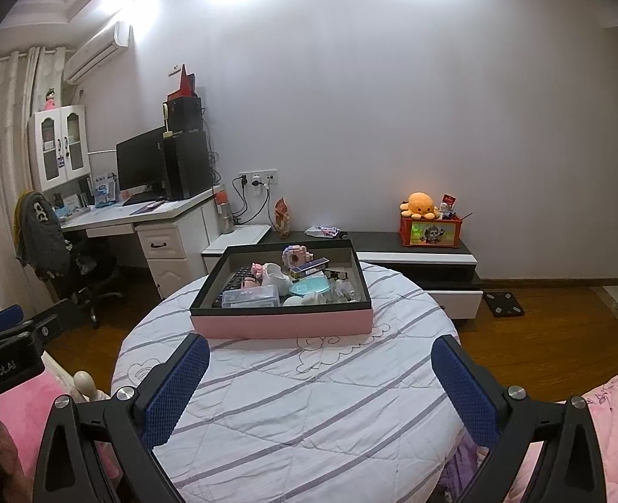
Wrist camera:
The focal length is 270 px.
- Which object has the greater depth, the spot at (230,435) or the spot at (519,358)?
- In terms of distance to the camera, between the spot at (230,435) and the spot at (519,358) the larger belongs to the spot at (519,358).
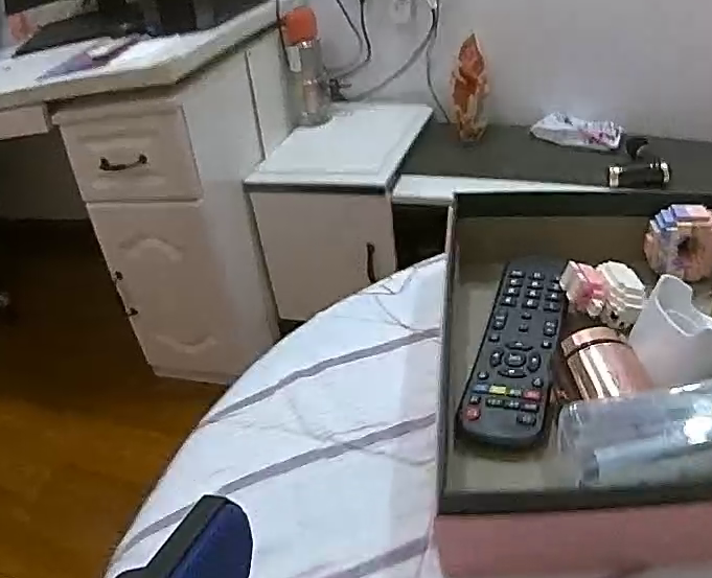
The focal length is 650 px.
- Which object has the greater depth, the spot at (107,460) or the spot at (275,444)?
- In terms of distance to the camera, between the spot at (107,460) and the spot at (275,444) the larger belongs to the spot at (107,460).
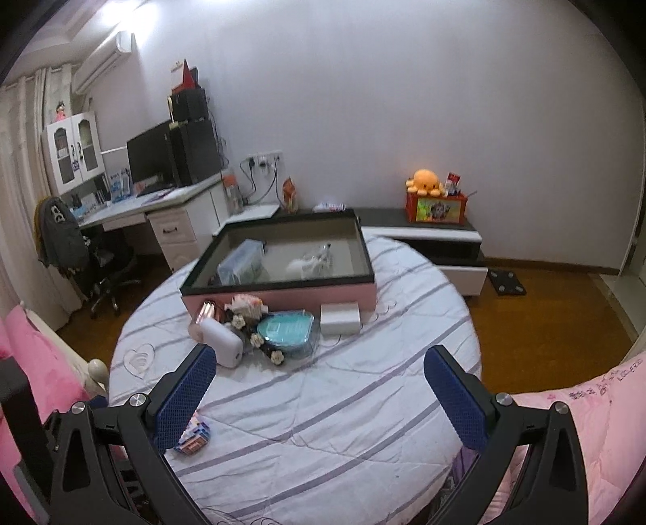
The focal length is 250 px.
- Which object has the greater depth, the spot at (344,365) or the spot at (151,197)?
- In terms of distance to the camera, between the spot at (344,365) and the spot at (151,197) the larger belongs to the spot at (151,197).
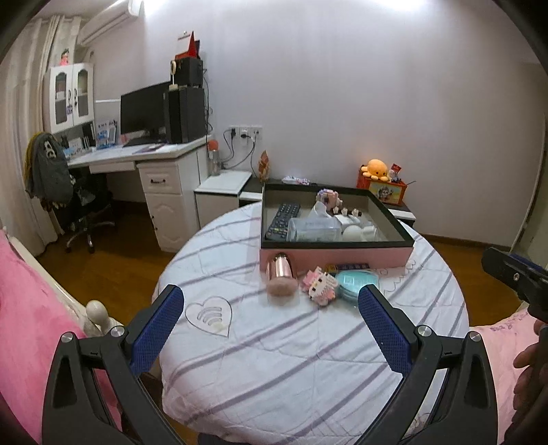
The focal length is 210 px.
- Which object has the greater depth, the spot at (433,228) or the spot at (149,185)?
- In terms of distance to the camera, between the spot at (433,228) and the spot at (149,185) the larger belongs to the spot at (433,228).
